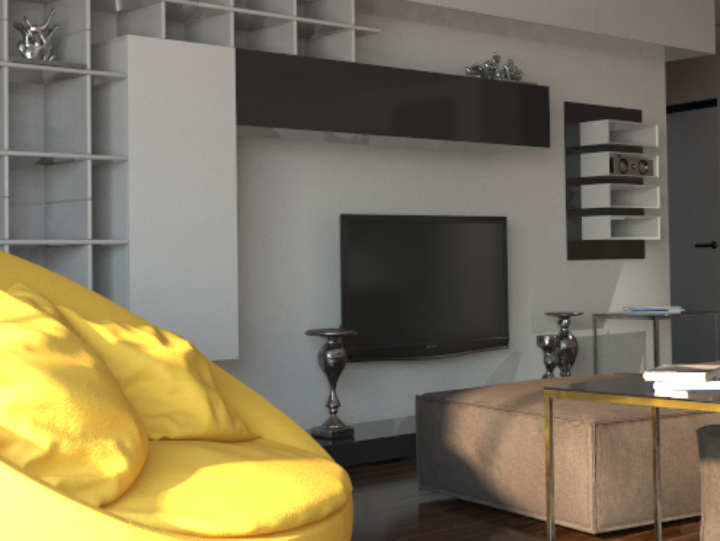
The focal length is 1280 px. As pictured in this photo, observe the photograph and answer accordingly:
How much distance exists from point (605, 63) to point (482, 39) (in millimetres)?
1025

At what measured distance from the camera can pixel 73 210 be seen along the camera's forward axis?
197 inches

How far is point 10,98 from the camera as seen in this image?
511cm

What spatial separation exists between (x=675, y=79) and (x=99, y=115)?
594cm

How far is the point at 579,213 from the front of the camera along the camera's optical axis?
23.8 feet

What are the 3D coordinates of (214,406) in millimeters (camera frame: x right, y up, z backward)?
(-365, -343, -3321)

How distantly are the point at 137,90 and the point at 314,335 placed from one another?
1.34 metres

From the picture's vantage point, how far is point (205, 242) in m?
5.24

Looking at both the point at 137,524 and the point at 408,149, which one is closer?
the point at 137,524

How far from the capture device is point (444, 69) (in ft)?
21.6

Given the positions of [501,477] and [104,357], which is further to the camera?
[501,477]

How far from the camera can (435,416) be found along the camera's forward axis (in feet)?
15.5

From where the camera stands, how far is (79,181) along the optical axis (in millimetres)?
4968

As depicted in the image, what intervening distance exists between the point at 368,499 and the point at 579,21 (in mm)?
3089

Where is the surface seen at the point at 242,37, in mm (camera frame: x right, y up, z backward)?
(-522, 1049, -5780)

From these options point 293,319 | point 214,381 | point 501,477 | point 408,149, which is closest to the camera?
point 214,381

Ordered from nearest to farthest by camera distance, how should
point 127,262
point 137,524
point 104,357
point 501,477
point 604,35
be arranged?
point 137,524 < point 104,357 < point 501,477 < point 127,262 < point 604,35

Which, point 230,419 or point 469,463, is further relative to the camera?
point 469,463

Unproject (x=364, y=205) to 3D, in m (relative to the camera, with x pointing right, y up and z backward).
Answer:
(0.03, 0.32, -6.25)

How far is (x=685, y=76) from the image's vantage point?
980 centimetres

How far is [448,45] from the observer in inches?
260

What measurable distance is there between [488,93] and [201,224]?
1.77 m

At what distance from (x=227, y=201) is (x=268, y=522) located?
9.18ft
